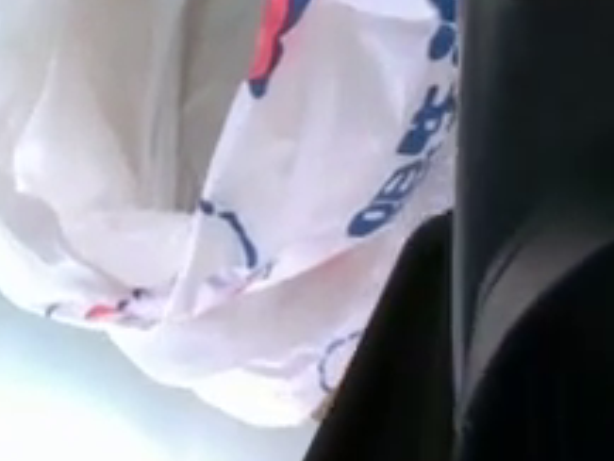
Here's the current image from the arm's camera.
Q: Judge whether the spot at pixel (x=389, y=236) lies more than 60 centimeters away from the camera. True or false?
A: False.
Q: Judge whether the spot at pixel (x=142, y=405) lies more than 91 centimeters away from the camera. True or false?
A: True.
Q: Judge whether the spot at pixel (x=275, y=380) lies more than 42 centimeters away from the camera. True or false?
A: False.
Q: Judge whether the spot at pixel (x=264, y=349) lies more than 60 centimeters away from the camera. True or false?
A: False.
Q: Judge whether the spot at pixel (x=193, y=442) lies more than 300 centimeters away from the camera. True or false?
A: False.
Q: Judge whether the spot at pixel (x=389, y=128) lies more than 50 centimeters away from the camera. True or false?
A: False.
